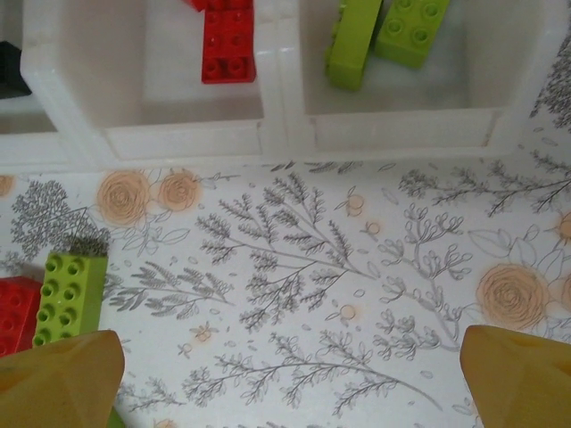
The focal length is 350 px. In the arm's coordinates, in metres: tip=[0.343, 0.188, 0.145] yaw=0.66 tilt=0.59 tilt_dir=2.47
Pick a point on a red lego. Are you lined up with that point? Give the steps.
Red lego: pixel (15, 313)
Spot straight below the gripper: (322, 296)
Gap right in the picture ≈ -0.202 m
Gap up in the picture ≈ -0.009 m
Picture right, in the arm's axes = (cos(yaw), sin(yaw)) = (cos(0.66), sin(0.66)) = (0.790, 0.613)
Picture up, in the arm's axes = (-sin(yaw), cos(yaw)) = (-0.613, 0.790)
Move = gap right · picture right + gap up · picture up = -0.202 · (0.790, 0.613) + (-0.009) · (-0.613, 0.790) = (-0.154, -0.131) m
Goal = tip + move = (0.343, 0.188) + (-0.154, -0.131) = (0.189, 0.057) m
Distance to move = √((-0.154)² + (-0.131)²) = 0.202 m
Lined up (within 0.02 m)? 0.202 ≥ 0.02, so no
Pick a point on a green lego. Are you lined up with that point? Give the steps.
Green lego: pixel (70, 299)
Spot straight below the gripper: (322, 296)
Gap right in the picture ≈ -0.160 m
Gap up in the picture ≈ 0.000 m
Picture right, in the arm's axes = (cos(yaw), sin(yaw)) = (cos(0.66), sin(0.66)) = (0.790, 0.613)
Picture up, in the arm's axes = (-sin(yaw), cos(yaw)) = (-0.613, 0.790)
Move = gap right · picture right + gap up · picture up = -0.160 · (0.790, 0.613) + 0.000 · (-0.613, 0.790) = (-0.126, -0.098) m
Goal = tip + move = (0.343, 0.188) + (-0.126, -0.098) = (0.217, 0.090) m
Distance to move = √((-0.126)² + (-0.098)²) = 0.160 m
Lined up (within 0.02 m)? 0.160 ≥ 0.02, so no
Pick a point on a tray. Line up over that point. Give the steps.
Tray: pixel (285, 134)
Spot straight below the gripper: (322, 296)
Gap right in the picture ≈ -0.013 m
Gap up in the picture ≈ 0.089 m
Picture right, in the arm's axes = (cos(yaw), sin(yaw)) = (cos(0.66), sin(0.66)) = (0.790, 0.613)
Picture up, in the arm's axes = (-sin(yaw), cos(yaw)) = (-0.613, 0.790)
Move = gap right · picture right + gap up · picture up = -0.013 · (0.790, 0.613) + 0.089 · (-0.613, 0.790) = (-0.065, 0.062) m
Goal = tip + move = (0.343, 0.188) + (-0.065, 0.062) = (0.278, 0.250) m
Distance to move = √((-0.065)² + 0.062²) = 0.090 m
Lined up already (within 0.02 m)? 0.090 ≥ 0.02, so no
